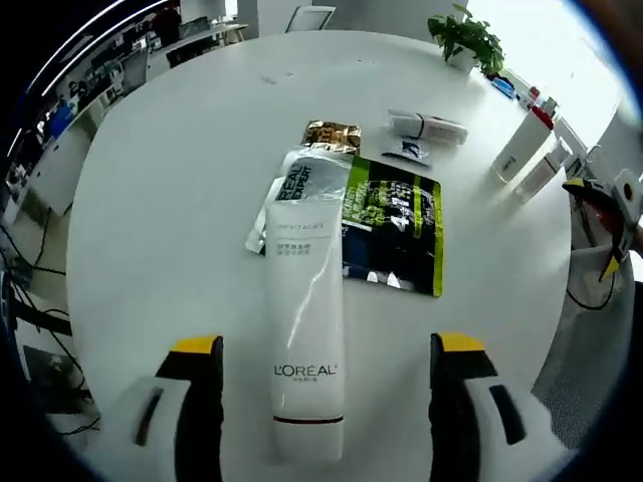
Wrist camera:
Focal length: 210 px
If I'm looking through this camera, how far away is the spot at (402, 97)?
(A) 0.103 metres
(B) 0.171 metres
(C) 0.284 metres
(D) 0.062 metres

C

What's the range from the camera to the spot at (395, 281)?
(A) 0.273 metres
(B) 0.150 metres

B

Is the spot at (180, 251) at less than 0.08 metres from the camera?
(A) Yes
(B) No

B

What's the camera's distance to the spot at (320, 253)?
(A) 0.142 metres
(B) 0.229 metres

A

